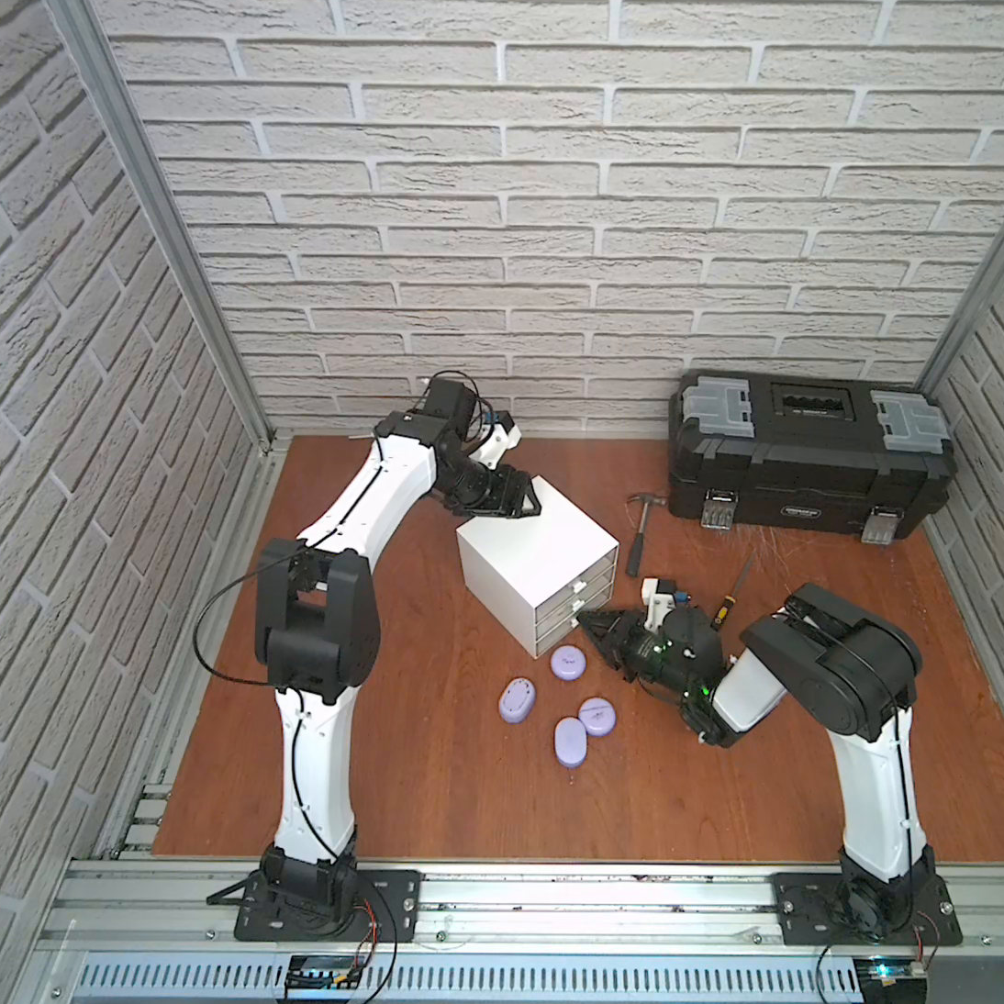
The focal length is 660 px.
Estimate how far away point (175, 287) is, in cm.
98.5
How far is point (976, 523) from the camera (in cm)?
104.2
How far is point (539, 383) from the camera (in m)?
1.171
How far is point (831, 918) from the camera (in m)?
0.745
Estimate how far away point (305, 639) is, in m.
0.570
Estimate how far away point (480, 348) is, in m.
1.121
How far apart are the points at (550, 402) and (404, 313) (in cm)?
30.2
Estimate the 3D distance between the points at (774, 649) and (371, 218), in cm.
78.5
